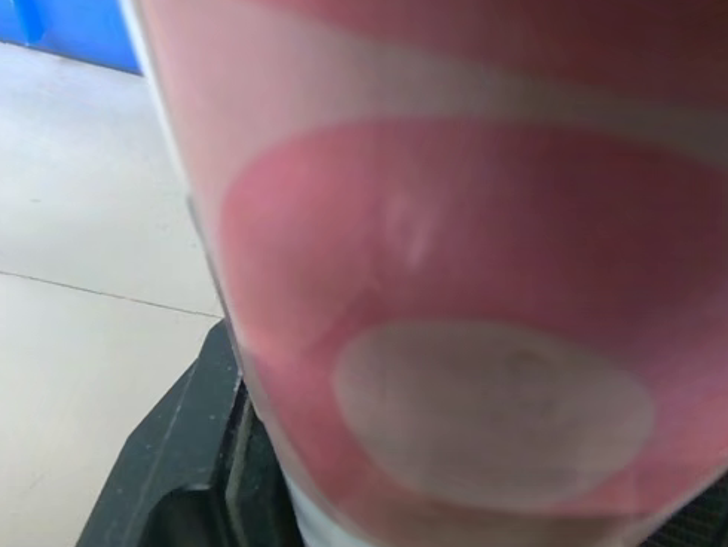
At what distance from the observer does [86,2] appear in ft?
0.711

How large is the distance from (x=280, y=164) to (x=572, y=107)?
23 millimetres

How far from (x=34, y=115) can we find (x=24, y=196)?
0.148 ft

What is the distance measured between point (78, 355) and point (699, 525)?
12.7 cm

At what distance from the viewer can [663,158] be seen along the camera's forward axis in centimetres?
4.2

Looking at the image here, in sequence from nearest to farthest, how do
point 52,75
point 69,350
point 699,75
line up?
point 699,75 → point 69,350 → point 52,75

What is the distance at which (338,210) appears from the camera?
48 mm

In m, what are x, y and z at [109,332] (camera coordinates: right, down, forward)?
(-0.061, 0.014, 0.143)

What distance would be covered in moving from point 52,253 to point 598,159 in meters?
0.154

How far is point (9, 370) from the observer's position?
0.133m

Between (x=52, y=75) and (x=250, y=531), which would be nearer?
(x=250, y=531)

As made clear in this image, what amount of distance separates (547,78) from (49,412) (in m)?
0.126

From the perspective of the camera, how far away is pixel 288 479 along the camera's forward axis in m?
0.065

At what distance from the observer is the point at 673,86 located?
1.55 inches

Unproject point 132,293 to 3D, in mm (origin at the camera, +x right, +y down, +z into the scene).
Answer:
(-59, 5, 152)

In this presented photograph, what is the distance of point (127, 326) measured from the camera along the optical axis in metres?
0.145

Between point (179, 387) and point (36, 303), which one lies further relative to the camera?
point (36, 303)

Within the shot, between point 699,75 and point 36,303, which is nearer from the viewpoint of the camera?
point 699,75

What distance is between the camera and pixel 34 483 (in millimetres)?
116

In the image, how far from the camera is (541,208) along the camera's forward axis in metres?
0.045

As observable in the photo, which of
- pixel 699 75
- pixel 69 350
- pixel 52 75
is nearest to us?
pixel 699 75

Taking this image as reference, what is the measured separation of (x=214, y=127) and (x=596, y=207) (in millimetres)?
32

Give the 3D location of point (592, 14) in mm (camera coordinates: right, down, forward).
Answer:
(15, -17, 38)
